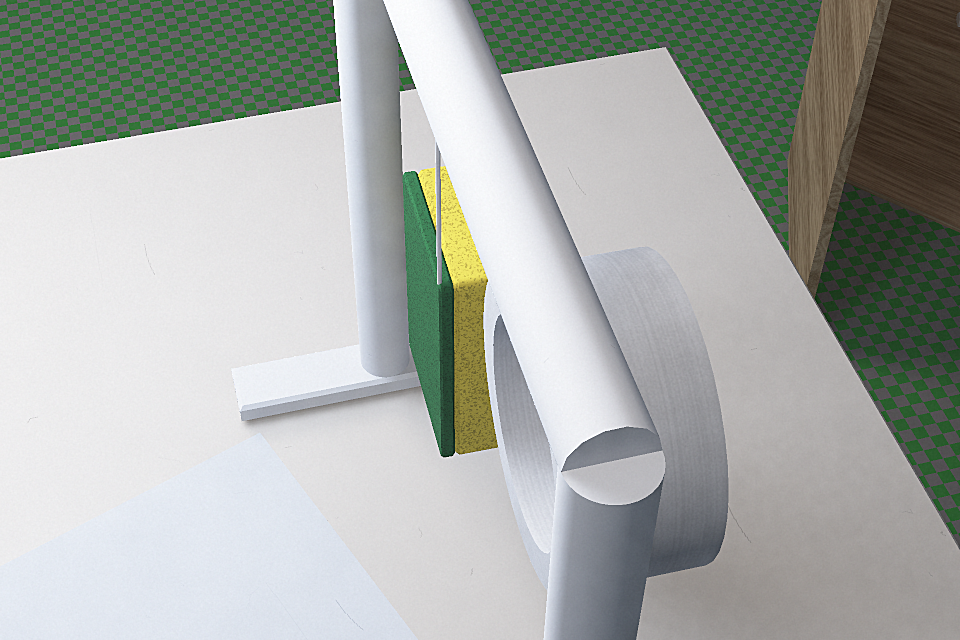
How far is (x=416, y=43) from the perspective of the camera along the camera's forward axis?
1.518 ft

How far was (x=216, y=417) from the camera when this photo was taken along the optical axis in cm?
77.9

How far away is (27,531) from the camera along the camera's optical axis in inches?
28.72

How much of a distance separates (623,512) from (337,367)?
1.452 feet

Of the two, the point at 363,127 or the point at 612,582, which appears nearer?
the point at 612,582

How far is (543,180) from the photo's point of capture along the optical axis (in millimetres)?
420

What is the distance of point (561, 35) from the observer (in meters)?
2.52

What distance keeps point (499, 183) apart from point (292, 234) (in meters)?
0.47

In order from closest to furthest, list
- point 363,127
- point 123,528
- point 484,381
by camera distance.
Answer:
point 484,381
point 363,127
point 123,528

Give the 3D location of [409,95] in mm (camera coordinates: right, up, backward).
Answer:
(-45, 144, -958)

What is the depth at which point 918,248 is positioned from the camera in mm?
2189

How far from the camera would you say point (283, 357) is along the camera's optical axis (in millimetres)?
807

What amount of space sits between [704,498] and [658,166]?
50.9cm

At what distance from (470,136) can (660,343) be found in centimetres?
8.1

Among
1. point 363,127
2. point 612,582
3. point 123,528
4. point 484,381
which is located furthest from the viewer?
point 123,528

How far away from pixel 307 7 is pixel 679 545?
224.6 cm

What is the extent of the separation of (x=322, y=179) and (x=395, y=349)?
17.6 centimetres

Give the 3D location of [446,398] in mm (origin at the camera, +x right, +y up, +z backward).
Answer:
(-14, -32, -615)

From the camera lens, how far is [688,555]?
17.49 inches

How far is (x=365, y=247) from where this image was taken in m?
0.71

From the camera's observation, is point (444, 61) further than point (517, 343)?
Yes

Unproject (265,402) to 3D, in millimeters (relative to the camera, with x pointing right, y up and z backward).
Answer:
(-111, -43, -770)

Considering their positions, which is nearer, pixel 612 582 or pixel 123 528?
pixel 612 582
